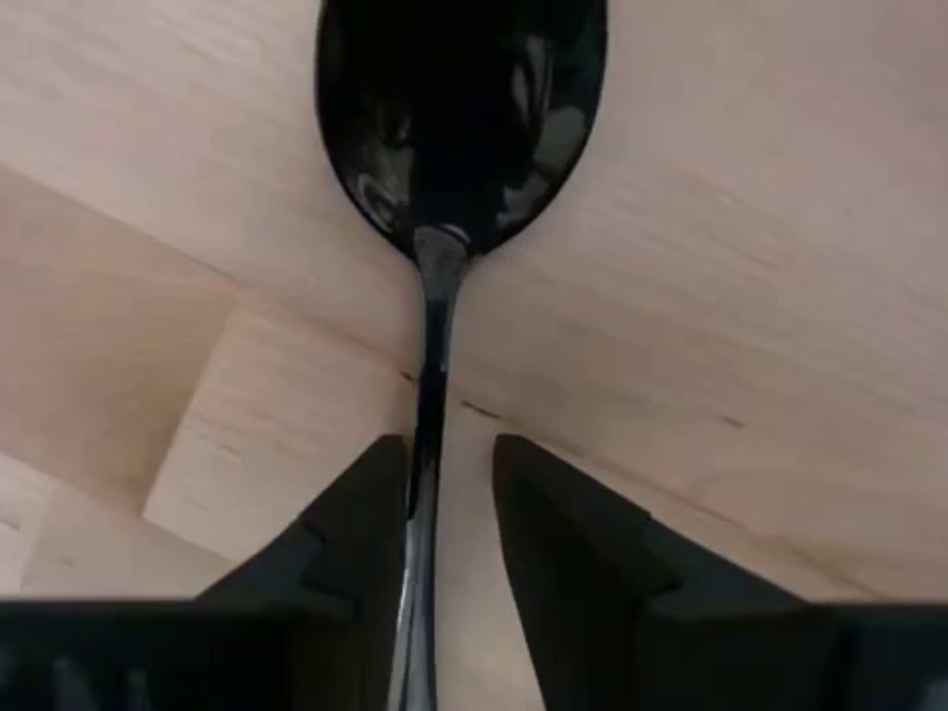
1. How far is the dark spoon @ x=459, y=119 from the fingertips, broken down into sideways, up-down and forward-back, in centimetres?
left 0.2 cm; up 5.6 cm; forward 0.3 cm
